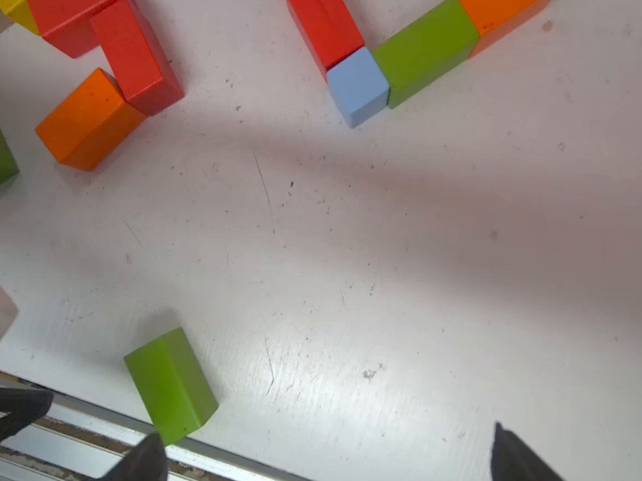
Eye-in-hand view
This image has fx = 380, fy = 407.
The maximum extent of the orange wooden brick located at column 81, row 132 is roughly 0.061m.
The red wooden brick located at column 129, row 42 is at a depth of 0.247m.
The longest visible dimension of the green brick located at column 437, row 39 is 0.063m.
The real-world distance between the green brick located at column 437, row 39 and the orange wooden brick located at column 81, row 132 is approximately 0.240m.
